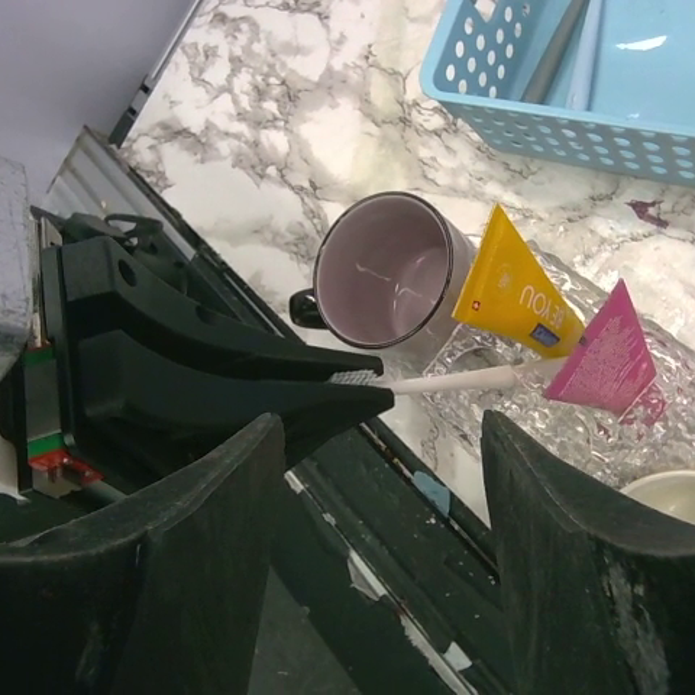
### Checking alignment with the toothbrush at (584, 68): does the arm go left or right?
right

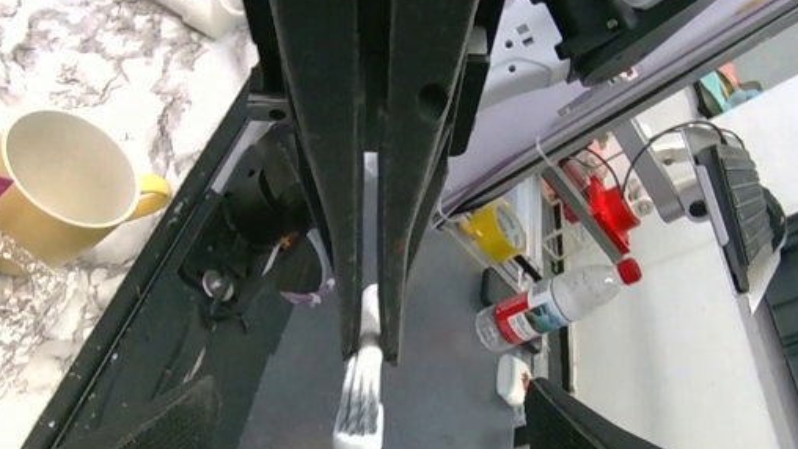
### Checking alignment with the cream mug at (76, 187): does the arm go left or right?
left

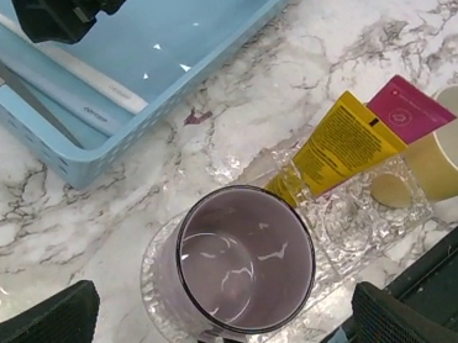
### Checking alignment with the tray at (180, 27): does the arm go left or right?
left

